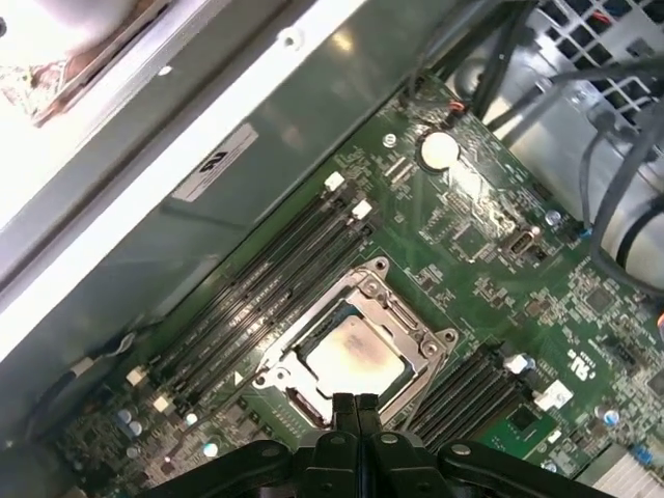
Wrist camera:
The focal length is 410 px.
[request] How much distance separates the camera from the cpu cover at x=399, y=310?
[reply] That's 22.5 centimetres.
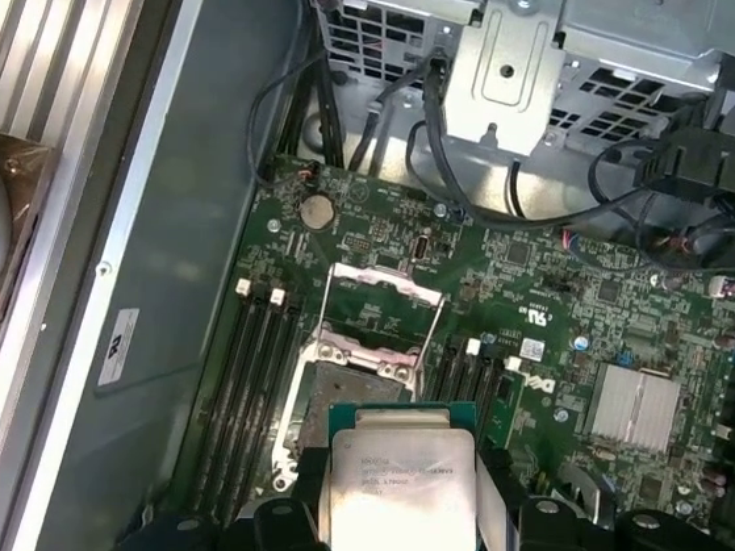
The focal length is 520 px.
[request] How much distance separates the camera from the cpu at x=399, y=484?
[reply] That's 15.5 centimetres.
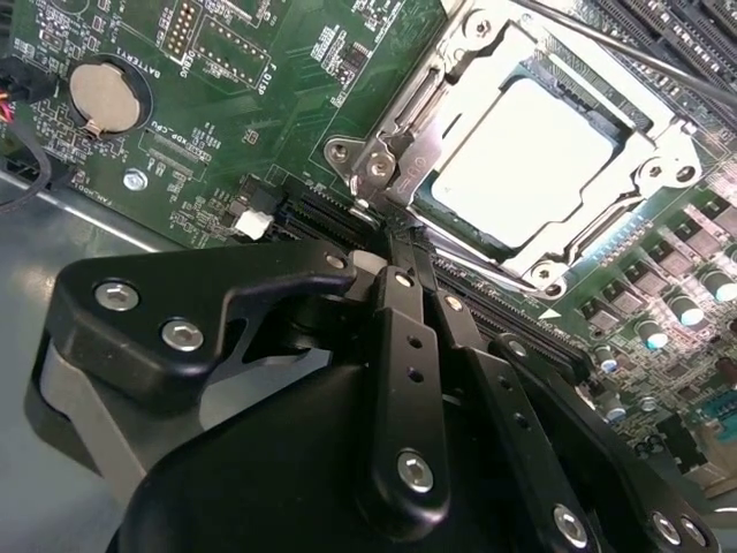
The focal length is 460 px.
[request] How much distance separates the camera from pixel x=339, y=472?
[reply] That's 6.5 centimetres.
